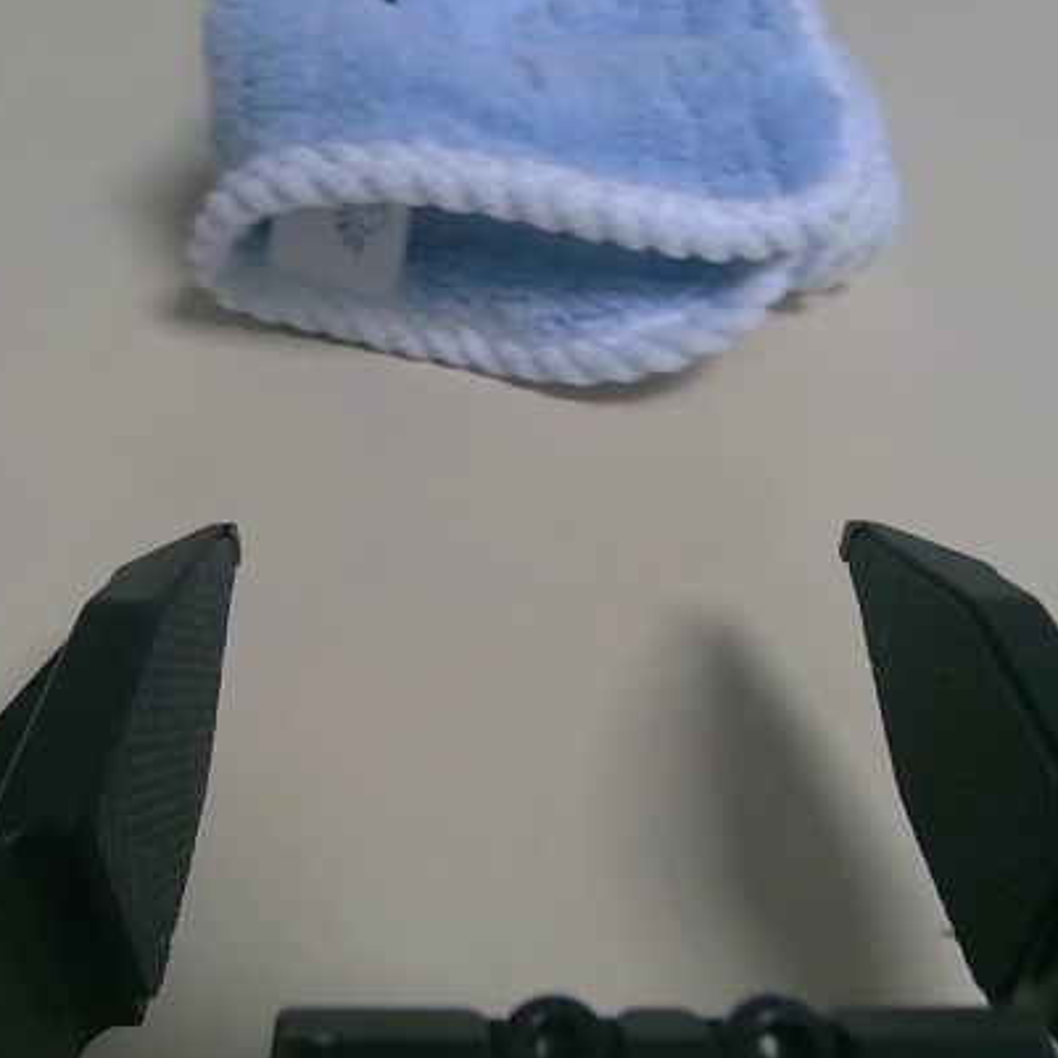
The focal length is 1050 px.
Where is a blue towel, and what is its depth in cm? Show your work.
Location: (536, 130)
Edges: (209, 106), (891, 157)
Apparent size = √((891 − 209)² + (157 − 106)²) = 684 px
Real size ≈ 12.2 cm
Distance from the camera = focal length × real size / apparent size = 1050 × 12.2 / 684 = 18.7 cm
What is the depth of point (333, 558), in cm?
17.4
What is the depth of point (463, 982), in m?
0.13
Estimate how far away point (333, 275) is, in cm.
19.4
